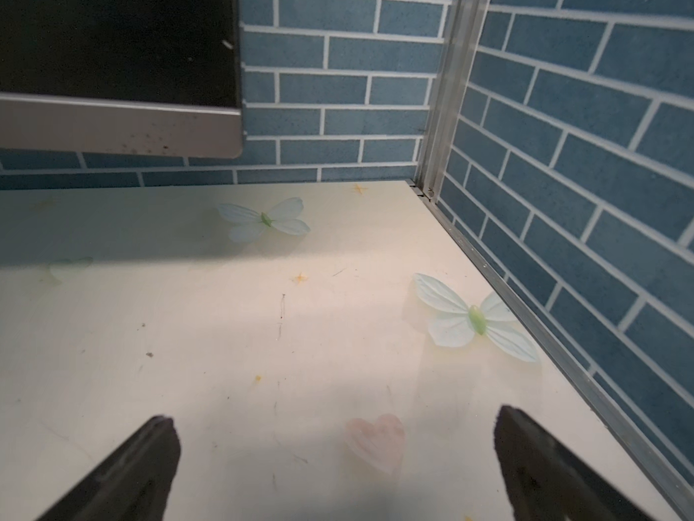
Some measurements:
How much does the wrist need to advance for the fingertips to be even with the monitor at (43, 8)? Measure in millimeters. 54 mm.
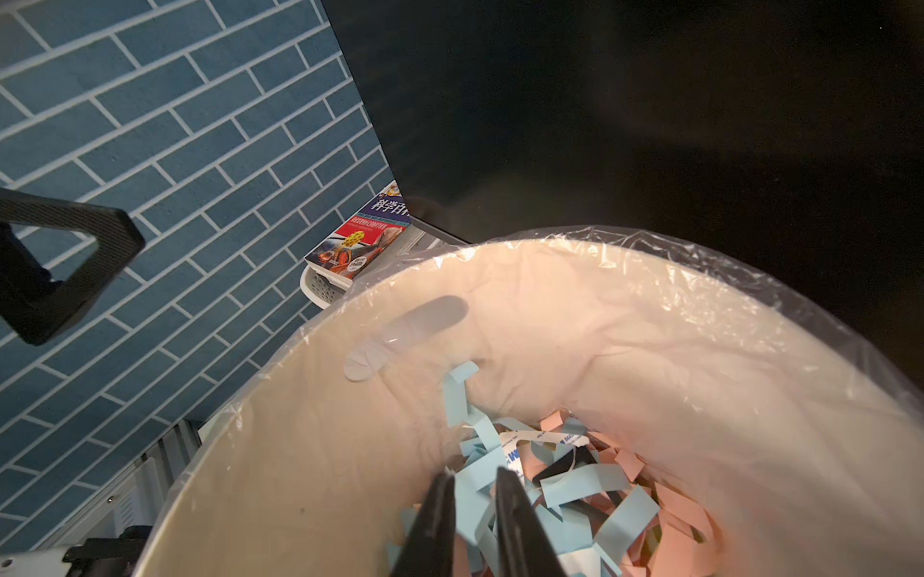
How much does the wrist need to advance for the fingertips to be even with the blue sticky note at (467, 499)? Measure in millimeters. 111 mm.
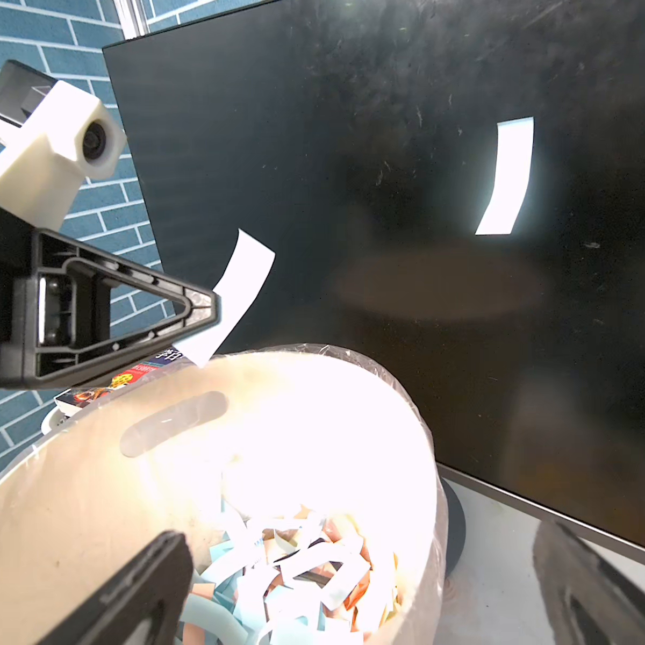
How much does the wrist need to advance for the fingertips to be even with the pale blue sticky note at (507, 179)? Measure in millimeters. 180 mm.
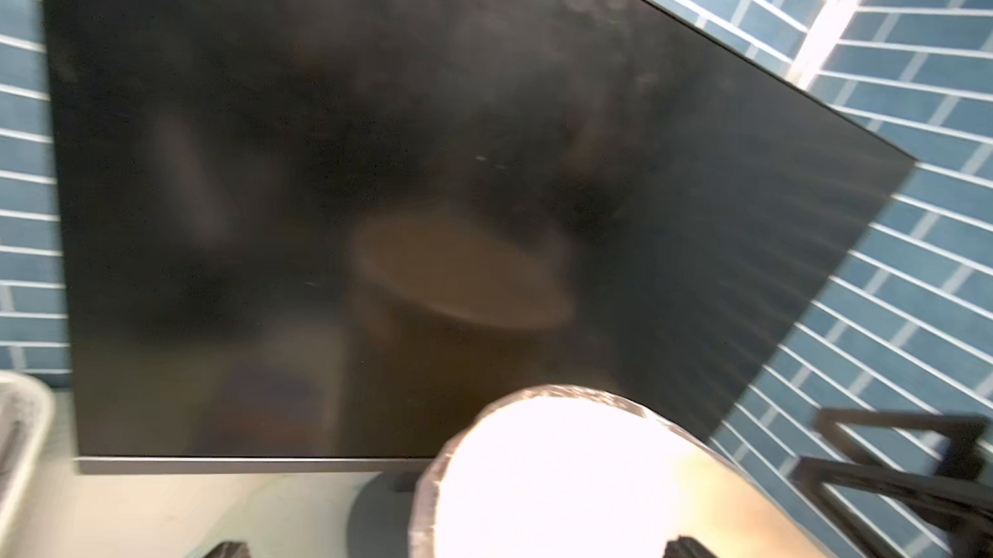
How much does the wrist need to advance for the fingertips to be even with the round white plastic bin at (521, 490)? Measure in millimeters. 164 mm.
